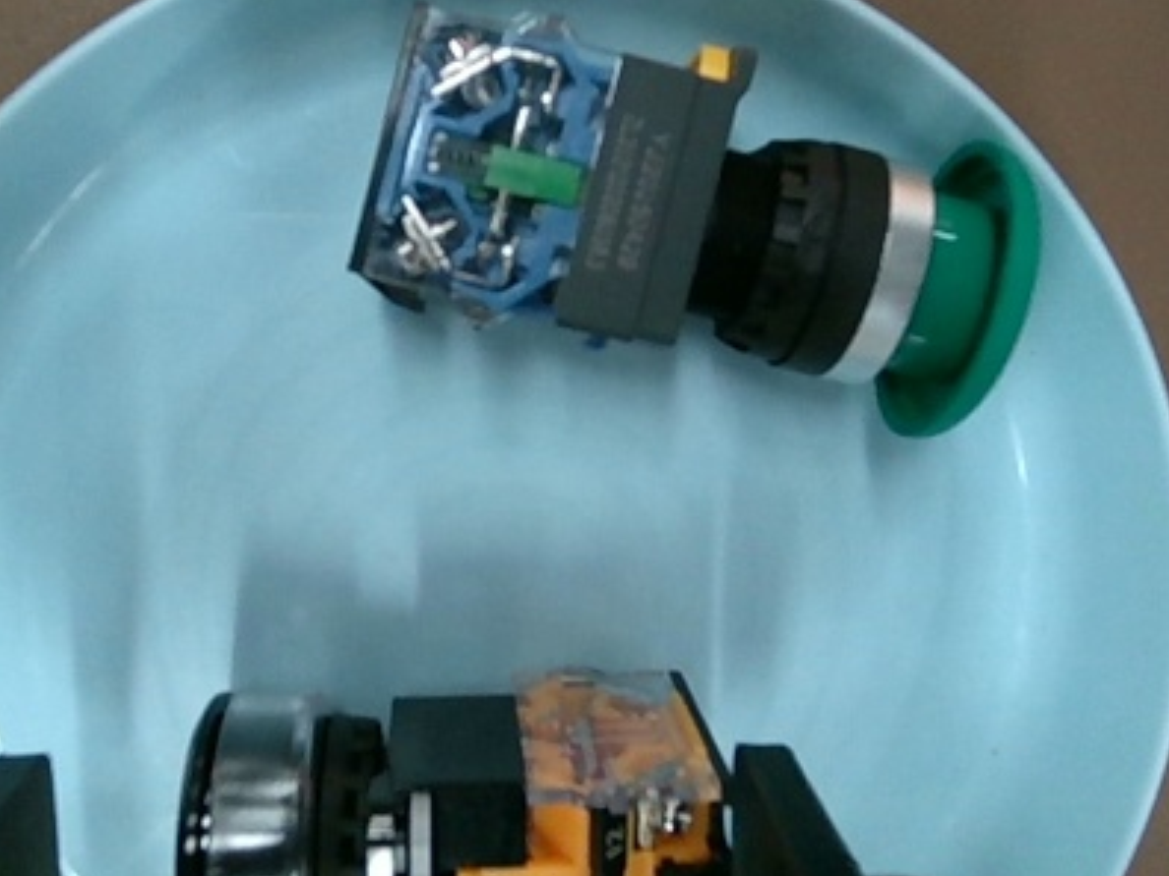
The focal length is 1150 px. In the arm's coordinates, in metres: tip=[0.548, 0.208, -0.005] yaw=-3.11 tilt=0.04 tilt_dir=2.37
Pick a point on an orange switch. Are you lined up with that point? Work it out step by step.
Orange switch: at (464, 845)
Where the gripper would land: (400, 772)
Offset right in the image ~ 0.008 m
Offset up in the image ~ 0.005 m (measured in the arm's xy plane; from this camera angle, the point appears below the landing spot)
Image right, in the arm's axes = (cos(yaw), sin(yaw)) = (cos(-3.11), sin(-3.11)) = (-1.000, -0.032)
Image up, in the arm's axes = (-sin(yaw), cos(yaw)) = (0.032, -1.000)
Move = offset right * image right + offset up * image up = 0.008 * (-1.000, -0.032) + 0.005 * (0.032, -1.000) = (-0.008, -0.005) m
New position = tip + move = (0.548, 0.208) + (-0.008, -0.005) = (0.540, 0.203) m
Length of the move = sqrt((-0.008)**2 + (-0.005)**2) = 0.009 m
Lined up (within 0.02 m)? 0.009 < 0.02, so yes
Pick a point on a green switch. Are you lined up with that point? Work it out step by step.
Green switch: at (689, 225)
Where the gripper would land: (400, 772)
Offset right in the image ~ 0.036 m
Offset up in the image ~ 0.078 m
Image right, in the arm's axes = (cos(yaw), sin(yaw)) = (cos(-3.11), sin(-3.11)) = (-1.000, -0.032)
Image up, in the arm's axes = (-sin(yaw), cos(yaw)) = (0.032, -1.000)
Move = offset right * image right + offset up * image up = 0.036 * (-1.000, -0.032) + 0.078 * (0.032, -1.000) = (-0.034, -0.079) m
New position = tip + move = (0.548, 0.208) + (-0.034, -0.079) = (0.514, 0.129) m
Length of the move = sqrt((-0.034)**2 + (-0.079)**2) = 0.086 m
Lined up (within 0.02 m)? 0.086 >= 0.02, so no
